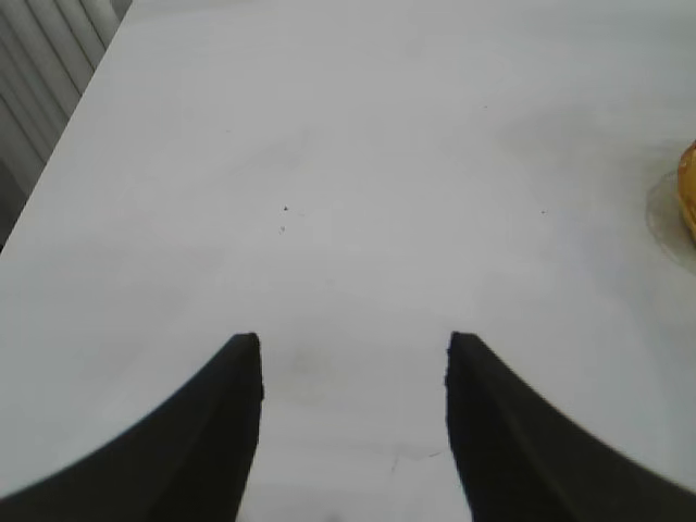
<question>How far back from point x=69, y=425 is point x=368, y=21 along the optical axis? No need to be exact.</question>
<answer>7 in</answer>
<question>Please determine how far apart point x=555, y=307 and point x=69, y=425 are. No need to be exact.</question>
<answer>9 in</answer>
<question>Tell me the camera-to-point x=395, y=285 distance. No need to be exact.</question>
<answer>11 in</answer>
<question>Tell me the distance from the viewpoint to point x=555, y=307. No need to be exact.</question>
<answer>11 in</answer>
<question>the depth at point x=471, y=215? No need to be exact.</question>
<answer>12 in</answer>
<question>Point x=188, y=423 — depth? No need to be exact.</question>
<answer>3 in</answer>
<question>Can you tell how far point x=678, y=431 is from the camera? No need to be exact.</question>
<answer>9 in</answer>
